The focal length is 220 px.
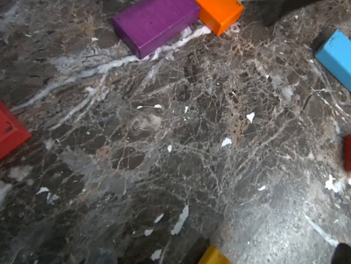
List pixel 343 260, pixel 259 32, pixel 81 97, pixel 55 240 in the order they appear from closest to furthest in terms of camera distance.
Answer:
pixel 343 260
pixel 55 240
pixel 81 97
pixel 259 32

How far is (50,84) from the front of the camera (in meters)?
0.162

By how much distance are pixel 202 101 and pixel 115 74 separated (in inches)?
2.48

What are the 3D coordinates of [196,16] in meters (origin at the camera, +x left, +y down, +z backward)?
(-0.018, -0.087, -0.177)

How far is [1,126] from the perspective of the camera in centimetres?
13.9

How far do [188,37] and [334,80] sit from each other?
13.6 cm

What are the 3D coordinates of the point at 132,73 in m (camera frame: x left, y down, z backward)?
(0.029, -0.040, -0.167)

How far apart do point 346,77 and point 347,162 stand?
0.070 meters

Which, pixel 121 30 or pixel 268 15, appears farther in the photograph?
pixel 268 15

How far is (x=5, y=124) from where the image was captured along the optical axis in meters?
0.139

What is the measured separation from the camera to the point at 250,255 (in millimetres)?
140

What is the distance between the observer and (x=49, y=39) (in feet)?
0.557

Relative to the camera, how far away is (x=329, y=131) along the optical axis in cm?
16.4

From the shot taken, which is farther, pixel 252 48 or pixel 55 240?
pixel 252 48

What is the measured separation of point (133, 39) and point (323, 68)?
16.3 cm

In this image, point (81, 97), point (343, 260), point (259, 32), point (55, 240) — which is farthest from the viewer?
point (259, 32)

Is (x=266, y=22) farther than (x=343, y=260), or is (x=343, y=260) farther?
(x=266, y=22)

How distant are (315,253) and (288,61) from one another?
0.472ft

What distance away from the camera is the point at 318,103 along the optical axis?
0.557 ft

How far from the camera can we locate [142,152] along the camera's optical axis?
154mm

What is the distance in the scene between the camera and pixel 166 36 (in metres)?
0.169

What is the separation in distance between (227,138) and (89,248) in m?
0.105

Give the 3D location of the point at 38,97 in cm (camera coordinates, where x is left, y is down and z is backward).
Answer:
(8.4, -2.0, -15.9)
